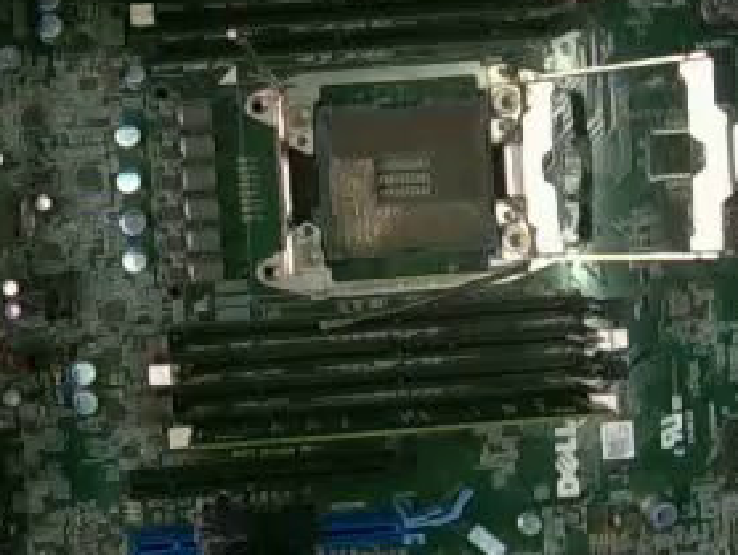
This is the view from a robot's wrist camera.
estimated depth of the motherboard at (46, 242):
339 mm
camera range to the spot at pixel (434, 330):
362 mm
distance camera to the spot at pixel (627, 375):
374 mm
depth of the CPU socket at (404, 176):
357 mm
